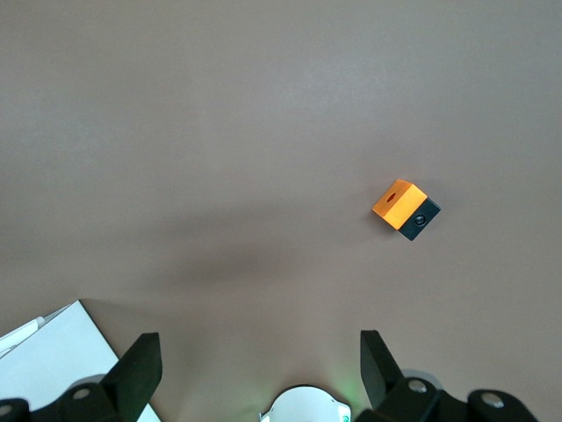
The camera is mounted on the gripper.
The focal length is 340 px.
depth at the orange cube at 404,208 (cm)	54
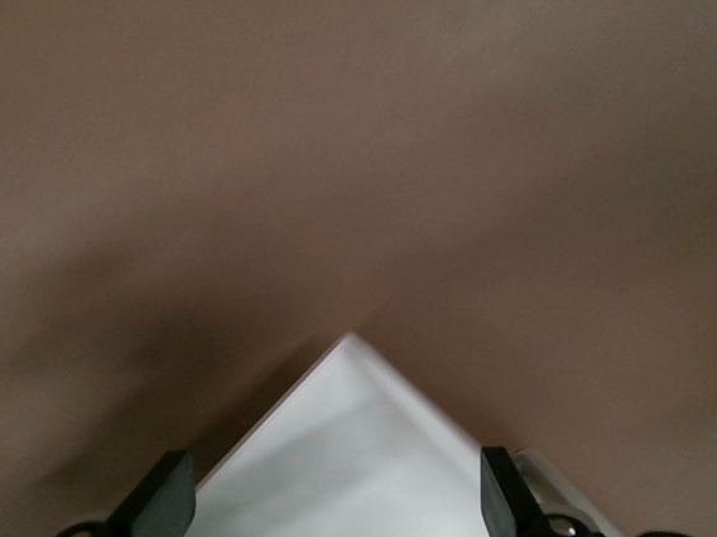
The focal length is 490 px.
depth at the drawer at 352,478 (cm)	31
